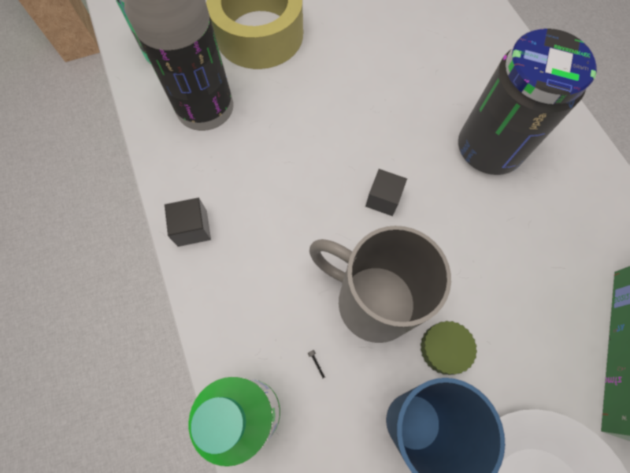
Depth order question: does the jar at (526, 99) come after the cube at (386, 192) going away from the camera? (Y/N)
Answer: N.
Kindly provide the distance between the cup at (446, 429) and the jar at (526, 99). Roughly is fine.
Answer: Roughly 278 mm.
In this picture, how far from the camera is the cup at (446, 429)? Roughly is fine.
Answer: Roughly 341 mm.
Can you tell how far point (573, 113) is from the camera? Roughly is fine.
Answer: Roughly 474 mm.
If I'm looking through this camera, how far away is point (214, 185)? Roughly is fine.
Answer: Roughly 440 mm.
